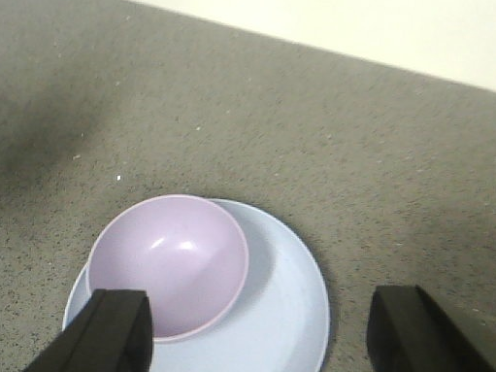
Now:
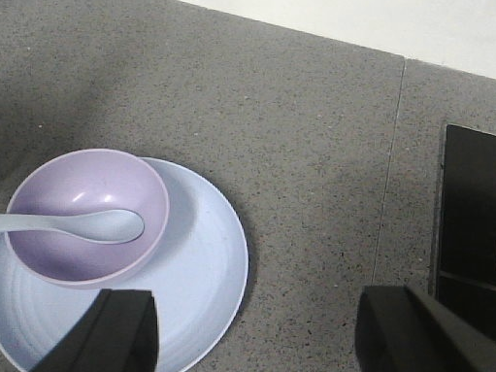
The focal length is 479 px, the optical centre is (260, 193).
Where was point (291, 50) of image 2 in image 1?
[379, 85]
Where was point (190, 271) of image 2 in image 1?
[267, 324]
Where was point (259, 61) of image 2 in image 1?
[344, 98]
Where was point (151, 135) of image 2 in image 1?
[232, 174]
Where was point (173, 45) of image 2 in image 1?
[256, 80]
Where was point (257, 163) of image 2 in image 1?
[340, 208]
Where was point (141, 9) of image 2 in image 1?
[226, 44]
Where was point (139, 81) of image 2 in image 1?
[221, 117]
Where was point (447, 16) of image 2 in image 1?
out of view
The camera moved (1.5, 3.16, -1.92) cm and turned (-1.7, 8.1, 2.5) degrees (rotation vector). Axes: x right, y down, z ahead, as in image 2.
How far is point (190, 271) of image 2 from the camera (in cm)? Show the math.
Match in image 1: (267, 324)
Lens distortion: small
Corrected for the turn = (267, 324) rotated by (1.7, -8.1, -2.5) degrees = (205, 311)
Disparity in y = 311 − 271 = 40 px
Pixels from centre = 311 − 193 = 118 px
Depth = (focal length × move down − pixels from centre × move ahead) ÷ disparity = (479 × 3.16 − 118 × (-1.92)) ÷ 40 = (1513.64 − (-226.56)) ÷ 40 = 1740.2 ÷ 40 = 43.5 cm
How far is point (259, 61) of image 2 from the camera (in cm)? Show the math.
Match in image 1: (344, 98)
Lens distortion: small
Corrected for the turn = (344, 98) rotated by (1.7, -8.1, -2.5) degrees = (271, 82)
Disparity in y = 82 − 61 = 21 px
Pixels from centre = 82 − 193 = -111 px
Depth = (focal length × move down − pixels from centre × move ahead) ÷ disparity = (479 × 3.16 − (-111) × (-1.92)) ÷ 21 = (1513.64 − 213.12) ÷ 21 = 1300.52 ÷ 21 = 61.9 cm
